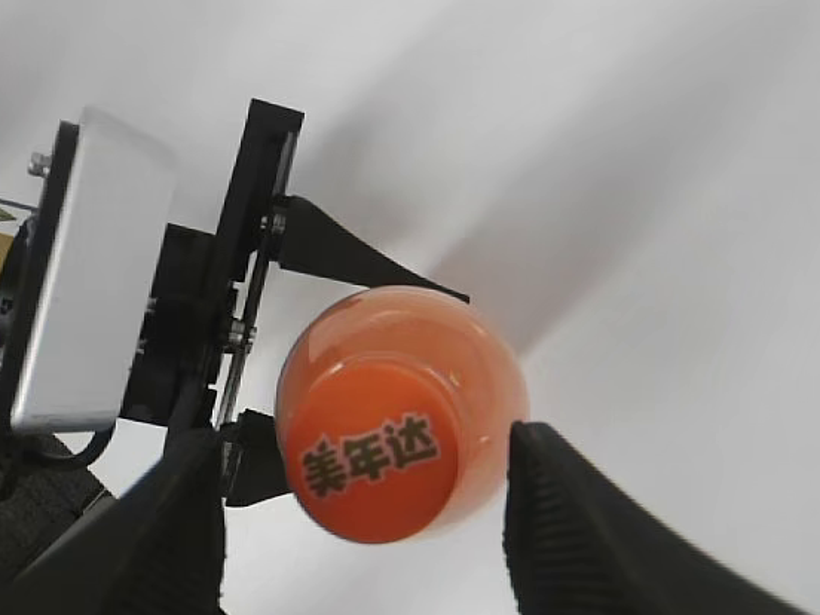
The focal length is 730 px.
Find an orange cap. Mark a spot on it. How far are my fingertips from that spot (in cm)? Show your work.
Where the fingertips would meet: pixel (366, 482), depth ≈ 12.1 cm
Orange cap: pixel (372, 444), depth ≈ 11.6 cm
Ahead = object depth - fingertip depth = 11.6 - 12.1 = -0.5 cm
Right of the fingertips ≈ 0.1 cm
Down from the fingertips ≈ -0.7 cm
Total distance = √(ahead² + right² + down²) = √((-0.5)² + 0.1² + (-0.7)²) = 0.9 cm
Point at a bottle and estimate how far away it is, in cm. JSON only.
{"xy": [401, 389], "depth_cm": 11.8}
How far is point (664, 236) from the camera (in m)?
0.34
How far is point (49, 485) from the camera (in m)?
1.10
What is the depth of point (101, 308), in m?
0.17
